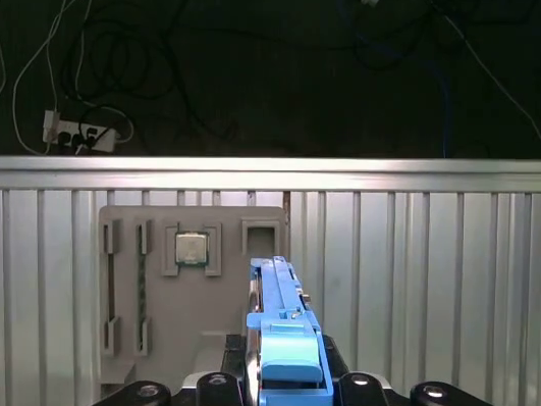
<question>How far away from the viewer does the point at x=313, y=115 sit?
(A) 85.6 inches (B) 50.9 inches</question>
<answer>B</answer>
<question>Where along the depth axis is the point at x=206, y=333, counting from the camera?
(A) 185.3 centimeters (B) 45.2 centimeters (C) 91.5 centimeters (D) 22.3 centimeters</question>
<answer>B</answer>
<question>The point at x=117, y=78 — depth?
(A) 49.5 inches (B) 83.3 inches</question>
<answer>A</answer>
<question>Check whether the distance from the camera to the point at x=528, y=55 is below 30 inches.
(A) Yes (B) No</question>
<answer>B</answer>
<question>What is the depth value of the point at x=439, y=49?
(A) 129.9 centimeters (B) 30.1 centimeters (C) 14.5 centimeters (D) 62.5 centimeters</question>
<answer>A</answer>
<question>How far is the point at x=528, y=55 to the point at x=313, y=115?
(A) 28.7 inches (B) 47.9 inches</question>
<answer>A</answer>
